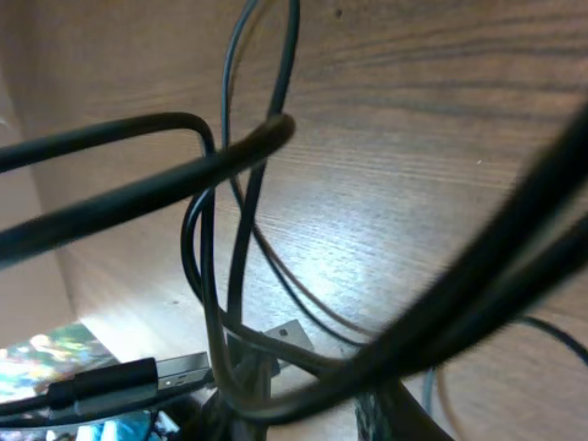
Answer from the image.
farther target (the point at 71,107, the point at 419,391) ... the point at 71,107
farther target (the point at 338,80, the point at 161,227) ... the point at 161,227
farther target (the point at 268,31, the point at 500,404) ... the point at 268,31
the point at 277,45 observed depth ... 0.214 meters
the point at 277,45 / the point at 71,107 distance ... 0.378 meters
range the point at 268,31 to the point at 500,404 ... 0.219 meters
